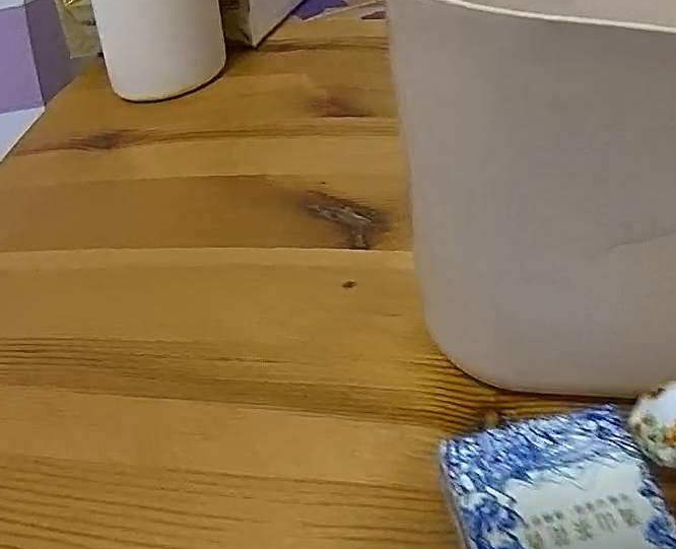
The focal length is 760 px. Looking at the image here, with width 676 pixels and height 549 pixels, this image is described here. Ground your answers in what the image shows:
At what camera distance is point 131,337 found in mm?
250

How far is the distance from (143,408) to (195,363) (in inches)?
0.88

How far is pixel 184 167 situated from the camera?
0.329m

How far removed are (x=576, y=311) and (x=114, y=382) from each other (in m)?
0.146

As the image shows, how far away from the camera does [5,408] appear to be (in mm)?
234

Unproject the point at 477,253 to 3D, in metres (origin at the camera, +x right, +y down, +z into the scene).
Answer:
(0.032, -0.005, 0.171)

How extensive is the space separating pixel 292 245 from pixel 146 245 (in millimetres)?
59

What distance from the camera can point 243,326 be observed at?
247mm

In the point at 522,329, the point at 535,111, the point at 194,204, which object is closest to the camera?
the point at 535,111

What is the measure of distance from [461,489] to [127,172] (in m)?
0.231

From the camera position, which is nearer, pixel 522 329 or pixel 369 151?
pixel 522 329

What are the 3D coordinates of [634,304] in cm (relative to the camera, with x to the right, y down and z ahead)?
(6.9, 0.6, 16.7)

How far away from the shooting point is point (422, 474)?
0.195 m

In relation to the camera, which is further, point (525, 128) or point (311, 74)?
point (311, 74)

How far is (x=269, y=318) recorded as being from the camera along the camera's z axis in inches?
9.77

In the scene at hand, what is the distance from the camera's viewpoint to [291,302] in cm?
25.3

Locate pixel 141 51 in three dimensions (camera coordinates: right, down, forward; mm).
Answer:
(-103, -115, 367)

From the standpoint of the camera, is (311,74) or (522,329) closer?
(522,329)

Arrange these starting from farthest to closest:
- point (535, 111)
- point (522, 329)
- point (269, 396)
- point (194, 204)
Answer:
point (194, 204)
point (269, 396)
point (522, 329)
point (535, 111)

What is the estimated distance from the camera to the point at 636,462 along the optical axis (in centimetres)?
16.3

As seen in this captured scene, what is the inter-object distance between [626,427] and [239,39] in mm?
328

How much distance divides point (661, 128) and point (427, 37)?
0.048 m

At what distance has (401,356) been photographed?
228 mm
